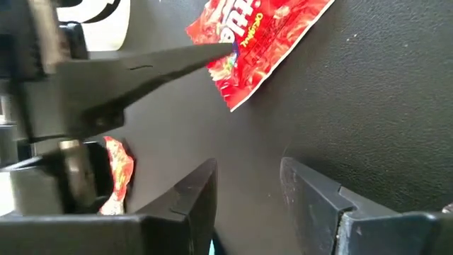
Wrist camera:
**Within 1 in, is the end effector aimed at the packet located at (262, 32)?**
no

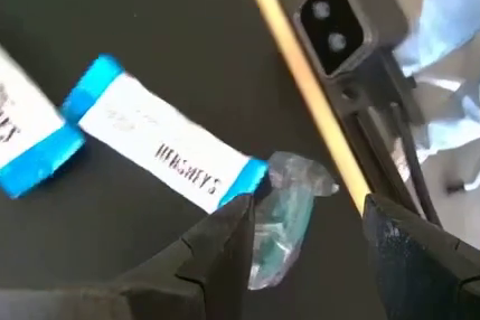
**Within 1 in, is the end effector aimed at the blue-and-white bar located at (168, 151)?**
no

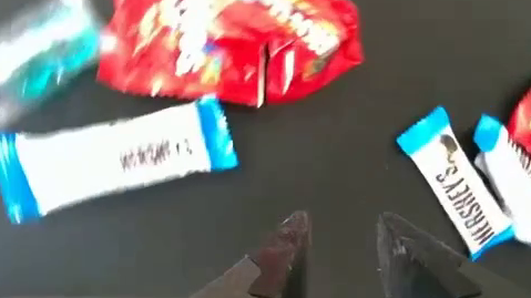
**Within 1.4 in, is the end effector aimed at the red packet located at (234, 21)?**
no

